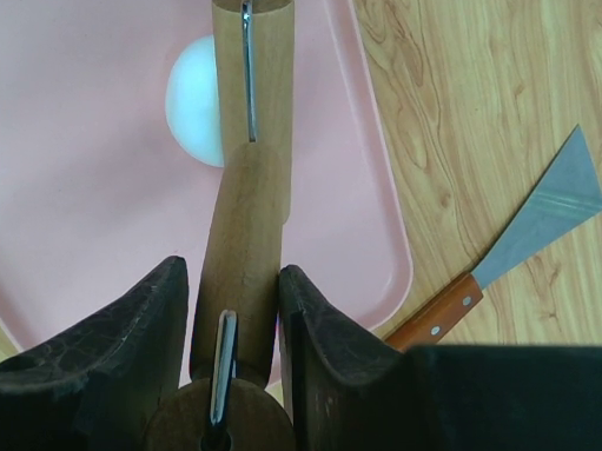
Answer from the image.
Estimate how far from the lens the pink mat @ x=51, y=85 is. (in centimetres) 21.3 centimeters.
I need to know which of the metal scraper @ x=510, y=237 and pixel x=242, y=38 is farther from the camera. The metal scraper @ x=510, y=237.
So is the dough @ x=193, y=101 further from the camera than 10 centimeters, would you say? Yes.
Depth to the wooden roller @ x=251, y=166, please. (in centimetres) 16.8 centimeters.
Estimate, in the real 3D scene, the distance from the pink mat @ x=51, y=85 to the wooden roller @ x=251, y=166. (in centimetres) 11.3 centimeters.
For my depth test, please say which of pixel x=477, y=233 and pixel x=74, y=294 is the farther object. Pixel x=477, y=233.
